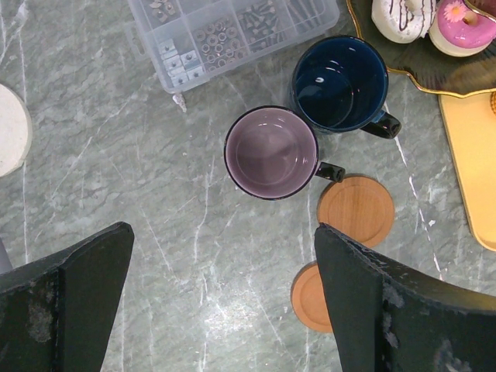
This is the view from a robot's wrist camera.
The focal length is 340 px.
**If crop_x is updated from the pink donut near [464, 31]'s center x to the mauve mug near [270, 143]'s center x, does the crop move toward the right or left?**
Left

**Looking from the camera, where would a wedge on the pink donut near [464, 31] stop it from drifting sideways into the mauve mug near [270, 143], right or left?**
Left

